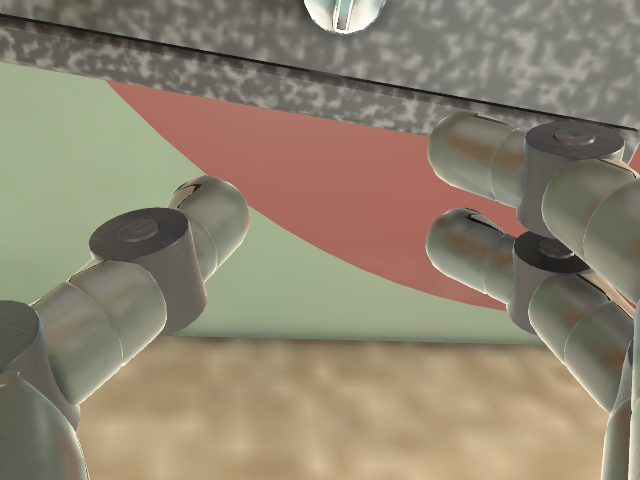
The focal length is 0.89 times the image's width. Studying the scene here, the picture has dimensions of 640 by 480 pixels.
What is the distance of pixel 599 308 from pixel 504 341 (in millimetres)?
857

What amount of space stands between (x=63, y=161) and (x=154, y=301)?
0.597 meters

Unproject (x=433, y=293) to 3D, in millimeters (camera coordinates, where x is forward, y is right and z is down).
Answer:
(823, 163, 77)

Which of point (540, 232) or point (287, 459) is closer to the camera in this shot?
point (540, 232)

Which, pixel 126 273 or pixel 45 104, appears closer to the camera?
pixel 126 273

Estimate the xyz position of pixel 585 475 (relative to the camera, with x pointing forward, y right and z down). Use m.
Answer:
(0.716, 0.333, 0.295)

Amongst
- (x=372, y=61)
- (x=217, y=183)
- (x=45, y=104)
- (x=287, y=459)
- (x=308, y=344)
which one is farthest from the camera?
(x=308, y=344)

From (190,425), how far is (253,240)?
235 millimetres

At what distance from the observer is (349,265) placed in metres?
0.772

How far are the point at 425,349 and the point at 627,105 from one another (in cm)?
64.5

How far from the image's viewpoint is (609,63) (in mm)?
250

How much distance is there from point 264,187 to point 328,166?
0.265 ft

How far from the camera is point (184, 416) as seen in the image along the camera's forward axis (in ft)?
2.249

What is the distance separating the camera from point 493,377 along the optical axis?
837mm

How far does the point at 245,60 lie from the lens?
0.834ft

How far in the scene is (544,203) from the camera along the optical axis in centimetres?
9.6

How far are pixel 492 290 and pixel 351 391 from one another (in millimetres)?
675

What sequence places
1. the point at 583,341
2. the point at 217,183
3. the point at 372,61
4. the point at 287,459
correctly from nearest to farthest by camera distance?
the point at 583,341 < the point at 217,183 < the point at 372,61 < the point at 287,459

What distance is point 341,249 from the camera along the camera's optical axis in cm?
75.4

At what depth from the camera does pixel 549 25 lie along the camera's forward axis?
0.242m

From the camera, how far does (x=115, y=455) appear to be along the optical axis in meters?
0.627

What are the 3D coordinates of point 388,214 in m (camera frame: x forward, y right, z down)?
(0.735, 0.088, -0.033)
